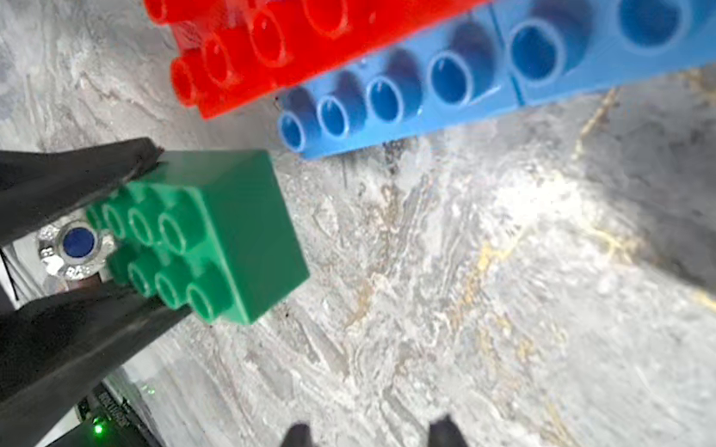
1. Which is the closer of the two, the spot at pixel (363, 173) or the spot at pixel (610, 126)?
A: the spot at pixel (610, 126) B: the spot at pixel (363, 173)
A
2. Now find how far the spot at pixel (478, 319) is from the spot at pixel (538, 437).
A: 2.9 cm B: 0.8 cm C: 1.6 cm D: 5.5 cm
A
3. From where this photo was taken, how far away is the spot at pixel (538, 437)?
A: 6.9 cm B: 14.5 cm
B
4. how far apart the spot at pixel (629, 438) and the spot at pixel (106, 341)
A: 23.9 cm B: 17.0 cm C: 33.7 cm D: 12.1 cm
D
